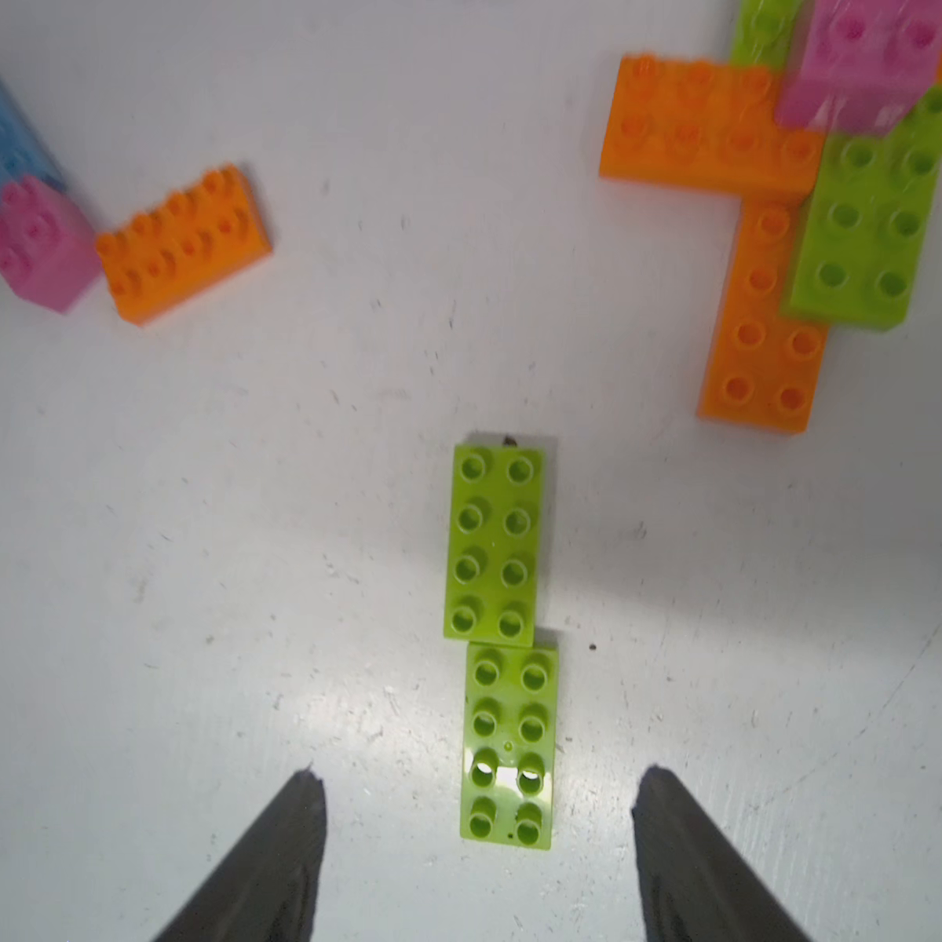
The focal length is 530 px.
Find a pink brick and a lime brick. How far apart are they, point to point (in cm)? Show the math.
Pink brick: pixel (33, 233), depth ≈ 19.8 cm
Lime brick: pixel (509, 675), depth ≈ 17.7 cm
Difference across the image ≈ 23.0 cm
Depth difference = 19.8 - 17.7 = 2.1 cm
Total distance = √(difference across the image² + depth difference²) = √(23.0² + 2.1²) = 23.1 cm
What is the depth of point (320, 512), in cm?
19.1
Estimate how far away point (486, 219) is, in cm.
18.1
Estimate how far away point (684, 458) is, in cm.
17.3
